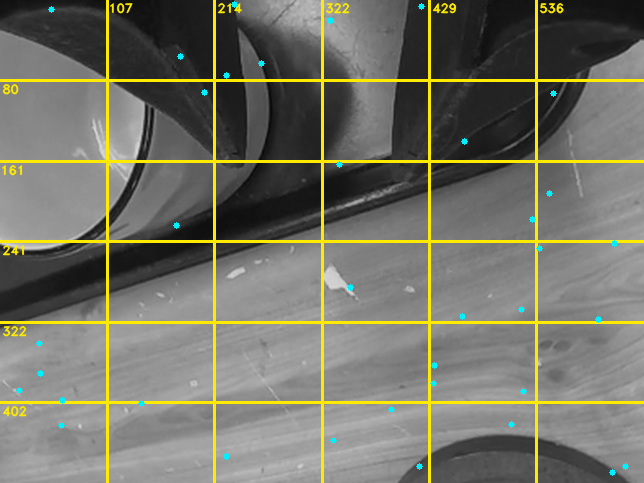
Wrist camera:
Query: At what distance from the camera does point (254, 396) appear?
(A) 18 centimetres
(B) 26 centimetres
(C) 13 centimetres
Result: (B)
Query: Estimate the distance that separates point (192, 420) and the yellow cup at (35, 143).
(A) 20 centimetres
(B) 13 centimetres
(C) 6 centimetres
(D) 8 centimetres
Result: (B)
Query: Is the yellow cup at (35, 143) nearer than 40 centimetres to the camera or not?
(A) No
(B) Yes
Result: (B)
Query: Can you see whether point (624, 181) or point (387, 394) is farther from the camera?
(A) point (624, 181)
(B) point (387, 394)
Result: (B)
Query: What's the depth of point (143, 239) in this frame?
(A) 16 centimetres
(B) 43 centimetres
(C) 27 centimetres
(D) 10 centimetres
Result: (C)
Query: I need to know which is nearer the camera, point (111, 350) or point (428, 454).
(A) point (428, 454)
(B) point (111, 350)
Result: (A)
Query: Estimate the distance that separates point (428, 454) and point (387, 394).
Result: 3 centimetres
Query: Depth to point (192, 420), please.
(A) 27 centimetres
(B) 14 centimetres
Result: (A)
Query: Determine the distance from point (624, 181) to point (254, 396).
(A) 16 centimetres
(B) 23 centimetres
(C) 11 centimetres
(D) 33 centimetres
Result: (A)
